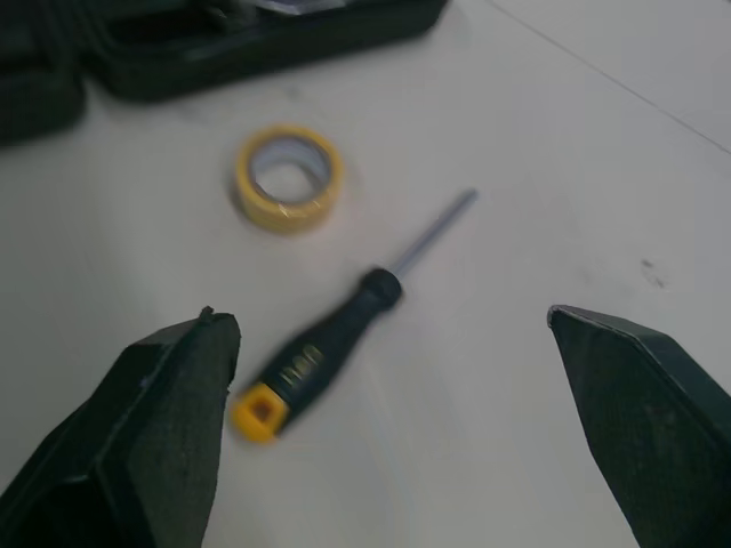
Q1. Pick the nearer of the spot at pixel [592, 379] and the tape roll at [288, 178].
A1. The spot at pixel [592, 379].

Q2. Range to the spot at pixel [368, 235]? Report lengths in m.
A2. 0.197 m.

Q3. How far does the spot at pixel [351, 254] lie from the point of view of this shot? Report lengths in m.
A3. 0.192 m.

Q4. For this image, is the camera closer to the spot at pixel [642, 273] or not, when compared with the spot at pixel [249, 235]? True or false?
A4. False.

Q5. For my depth test, please say which of the spot at pixel [426, 283] and the spot at pixel [635, 115] is the farther object.
A5. The spot at pixel [635, 115].

